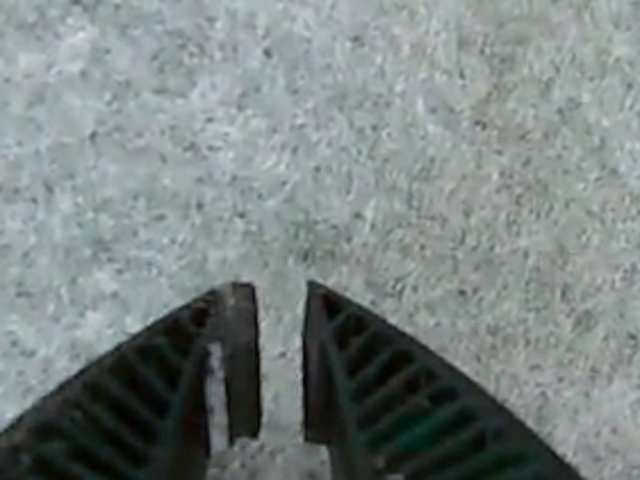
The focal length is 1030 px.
From where the camera is, is the spot at (497, 155) the more distant one compared to the spot at (356, 367)? Return JSON.
=> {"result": true}
Compare the spot at (356, 346) with the spot at (445, 317): which one is closer to the camera? Return JSON.
=> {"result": "spot at (356, 346)"}
From this vantage point, how far off is the spot at (554, 48)? Report lengths in cm. Return JSON.
=> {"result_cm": 17.8}
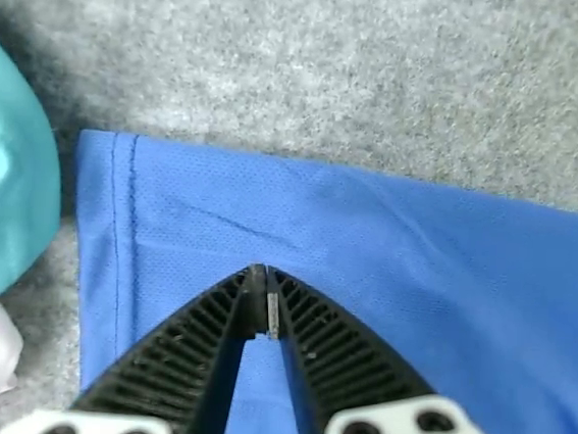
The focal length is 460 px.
From where the camera is, is the spot at (54, 186) the more distant one compared to the spot at (437, 375)? Return JSON.
=> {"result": false}
From this vantage point, how far off is the spot at (27, 4)? Report lengths in cm. Return JSON.
=> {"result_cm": 13.6}
